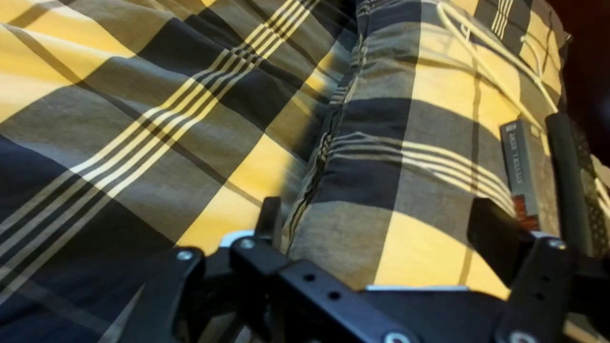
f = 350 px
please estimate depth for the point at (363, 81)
About 42.2 centimetres.
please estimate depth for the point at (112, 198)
About 27.8 centimetres.
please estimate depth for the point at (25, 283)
About 22.8 centimetres.
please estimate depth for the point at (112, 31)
About 34.8 centimetres.
